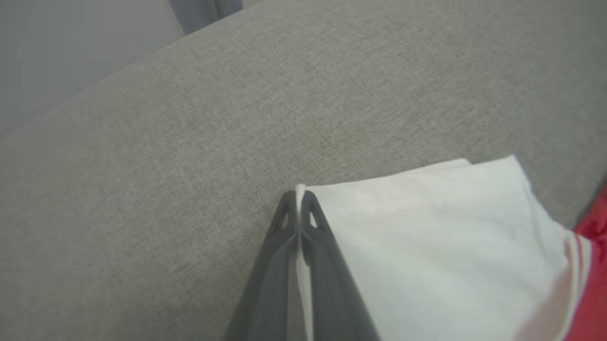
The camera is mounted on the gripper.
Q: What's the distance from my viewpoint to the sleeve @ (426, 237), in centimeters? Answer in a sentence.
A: The camera sees the sleeve @ (426, 237) at a depth of 11 centimeters.
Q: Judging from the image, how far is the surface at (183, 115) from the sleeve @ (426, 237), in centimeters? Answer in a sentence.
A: Taking depth into account, the surface at (183, 115) and the sleeve @ (426, 237) are 14 centimeters apart.
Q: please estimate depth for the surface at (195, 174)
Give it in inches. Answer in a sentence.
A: Looking through the camera, the surface at (195, 174) is about 5 inches away.
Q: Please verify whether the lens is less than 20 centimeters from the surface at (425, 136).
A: Yes
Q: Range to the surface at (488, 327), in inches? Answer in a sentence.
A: Seen from the camera, the surface at (488, 327) lies at a depth of 4 inches.
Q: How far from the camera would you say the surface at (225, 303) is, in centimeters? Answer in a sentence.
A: The surface at (225, 303) has a depth from the camera of 10 centimeters.
